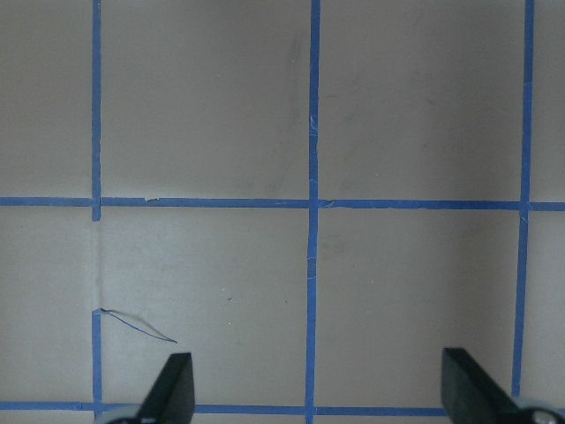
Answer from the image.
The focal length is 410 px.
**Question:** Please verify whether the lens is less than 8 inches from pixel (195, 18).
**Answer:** no

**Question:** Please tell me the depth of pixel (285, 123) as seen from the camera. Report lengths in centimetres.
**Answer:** about 45.9 centimetres

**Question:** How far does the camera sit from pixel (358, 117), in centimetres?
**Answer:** about 45.9 centimetres

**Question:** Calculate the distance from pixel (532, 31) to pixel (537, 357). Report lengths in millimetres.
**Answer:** about 370 millimetres

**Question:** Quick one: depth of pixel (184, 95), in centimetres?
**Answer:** about 45.8 centimetres

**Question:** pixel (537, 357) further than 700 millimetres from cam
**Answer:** no

